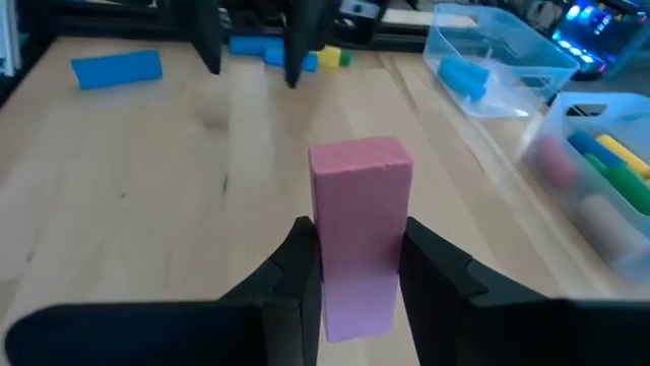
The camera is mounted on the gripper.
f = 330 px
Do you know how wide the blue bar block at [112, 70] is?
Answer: Probably around 1.3 inches.
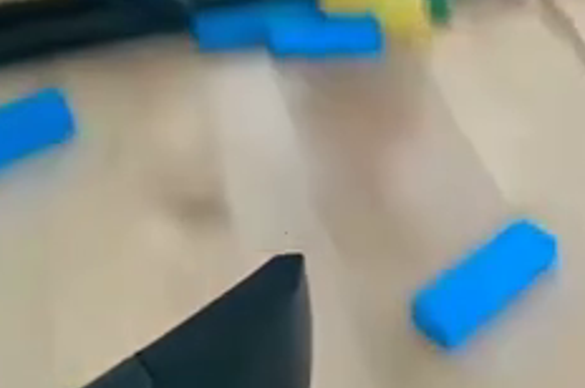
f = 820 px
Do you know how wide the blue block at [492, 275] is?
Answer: Probably around 1.2 inches.
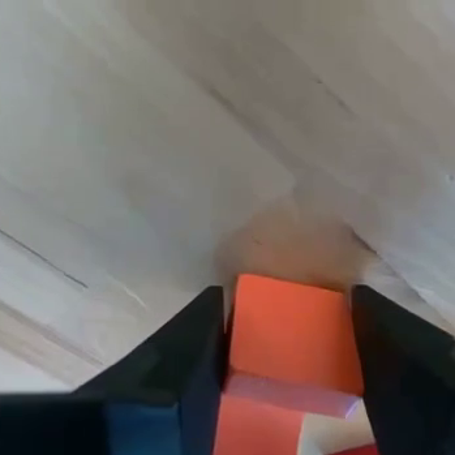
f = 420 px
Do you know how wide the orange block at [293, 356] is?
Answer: Probably around 1.1 inches.
